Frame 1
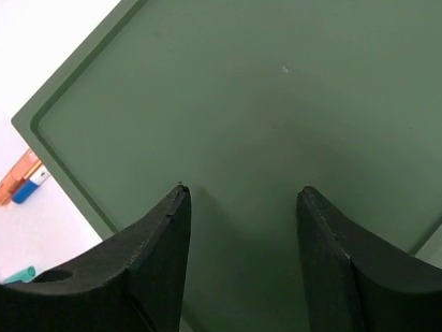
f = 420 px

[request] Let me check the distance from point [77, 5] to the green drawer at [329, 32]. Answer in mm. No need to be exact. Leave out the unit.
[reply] 450
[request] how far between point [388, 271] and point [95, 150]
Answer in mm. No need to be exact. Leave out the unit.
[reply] 145
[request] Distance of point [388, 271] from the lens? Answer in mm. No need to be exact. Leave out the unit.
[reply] 76
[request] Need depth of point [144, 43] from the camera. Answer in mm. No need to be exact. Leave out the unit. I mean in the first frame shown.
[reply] 194
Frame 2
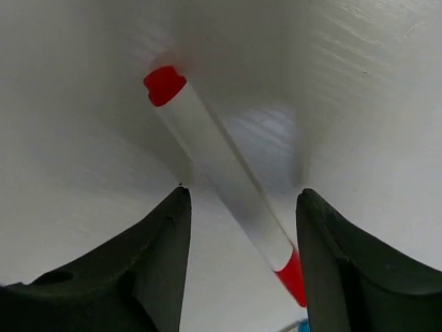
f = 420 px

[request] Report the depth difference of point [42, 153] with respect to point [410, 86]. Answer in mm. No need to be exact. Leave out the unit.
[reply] 27
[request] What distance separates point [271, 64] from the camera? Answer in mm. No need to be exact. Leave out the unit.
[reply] 122
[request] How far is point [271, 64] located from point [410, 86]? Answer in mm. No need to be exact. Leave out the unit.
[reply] 44
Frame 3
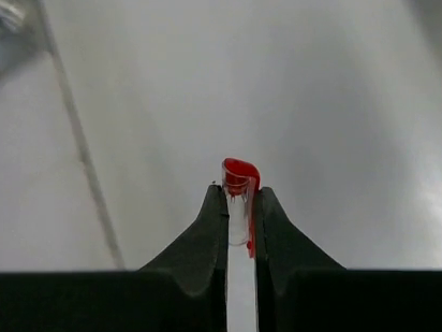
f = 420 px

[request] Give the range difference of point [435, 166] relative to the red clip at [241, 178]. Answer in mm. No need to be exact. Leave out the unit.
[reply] 181
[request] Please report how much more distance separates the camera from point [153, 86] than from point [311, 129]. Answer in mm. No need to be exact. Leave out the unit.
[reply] 64
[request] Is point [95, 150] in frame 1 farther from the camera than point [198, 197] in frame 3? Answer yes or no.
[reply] no
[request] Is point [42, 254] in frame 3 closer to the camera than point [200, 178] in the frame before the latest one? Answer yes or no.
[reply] no
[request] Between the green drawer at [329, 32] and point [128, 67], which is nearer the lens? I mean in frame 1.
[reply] green drawer at [329, 32]
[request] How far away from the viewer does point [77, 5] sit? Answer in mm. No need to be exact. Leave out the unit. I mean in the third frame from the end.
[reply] 526
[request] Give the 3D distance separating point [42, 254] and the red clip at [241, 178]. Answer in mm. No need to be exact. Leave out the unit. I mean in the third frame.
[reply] 393
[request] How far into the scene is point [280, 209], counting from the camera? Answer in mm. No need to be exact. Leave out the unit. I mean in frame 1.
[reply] 155
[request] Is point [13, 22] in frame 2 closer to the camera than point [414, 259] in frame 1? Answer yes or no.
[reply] no
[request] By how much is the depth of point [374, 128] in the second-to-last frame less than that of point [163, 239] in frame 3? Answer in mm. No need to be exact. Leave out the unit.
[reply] 286
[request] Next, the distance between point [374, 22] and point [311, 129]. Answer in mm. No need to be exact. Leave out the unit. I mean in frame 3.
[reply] 106
